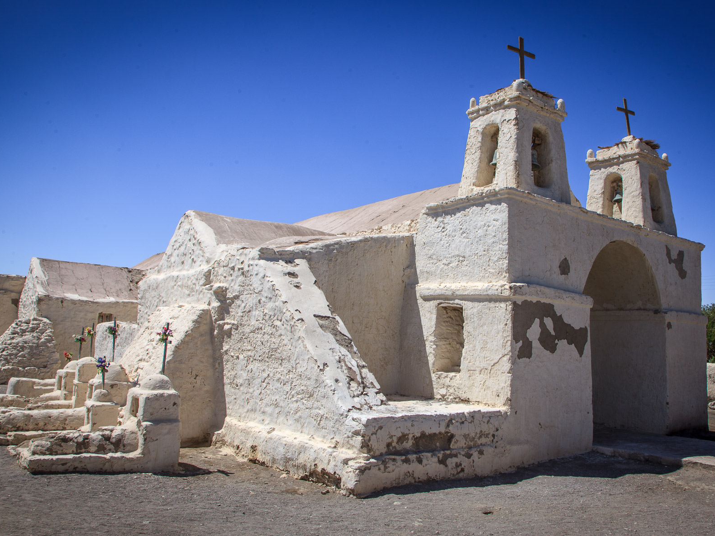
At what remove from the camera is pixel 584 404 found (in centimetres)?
788

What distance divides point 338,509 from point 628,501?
3.00 m

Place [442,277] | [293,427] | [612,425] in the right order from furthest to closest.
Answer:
[612,425], [442,277], [293,427]

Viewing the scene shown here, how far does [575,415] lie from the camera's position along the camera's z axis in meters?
7.72

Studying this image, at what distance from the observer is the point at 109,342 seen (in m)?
12.8

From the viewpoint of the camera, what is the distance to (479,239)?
7.58 m

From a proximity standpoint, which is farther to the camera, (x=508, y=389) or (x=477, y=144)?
(x=477, y=144)

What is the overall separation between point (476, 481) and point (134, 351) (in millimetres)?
5453

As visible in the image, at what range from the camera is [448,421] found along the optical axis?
6124 millimetres

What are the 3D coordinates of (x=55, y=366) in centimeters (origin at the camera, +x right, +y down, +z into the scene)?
(-759, 248, 1431)

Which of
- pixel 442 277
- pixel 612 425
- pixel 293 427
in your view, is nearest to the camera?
pixel 293 427

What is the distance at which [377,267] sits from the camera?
836cm

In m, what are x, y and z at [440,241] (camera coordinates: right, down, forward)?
(1.21, -0.39, 8.23)

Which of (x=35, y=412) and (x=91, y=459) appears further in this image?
(x=35, y=412)

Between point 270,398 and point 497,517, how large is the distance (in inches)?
118

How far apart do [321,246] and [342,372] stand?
2.39 m

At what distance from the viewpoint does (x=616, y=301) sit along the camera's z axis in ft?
33.7

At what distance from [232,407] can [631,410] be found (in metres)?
6.86

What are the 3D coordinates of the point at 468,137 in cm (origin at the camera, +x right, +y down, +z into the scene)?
(170, -200, 861)

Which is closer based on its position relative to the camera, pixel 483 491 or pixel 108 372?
pixel 483 491

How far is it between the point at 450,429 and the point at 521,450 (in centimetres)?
129

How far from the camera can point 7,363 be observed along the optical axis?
13.8 metres

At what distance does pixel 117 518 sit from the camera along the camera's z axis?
14.3 ft
